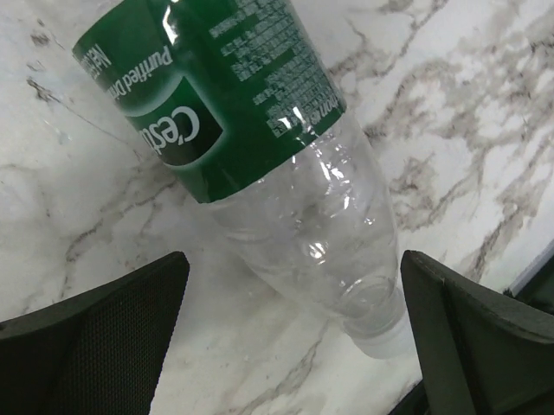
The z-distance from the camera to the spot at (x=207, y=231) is 6.7in.
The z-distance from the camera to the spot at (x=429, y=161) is 8.2in.
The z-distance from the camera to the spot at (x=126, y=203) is 6.1in.
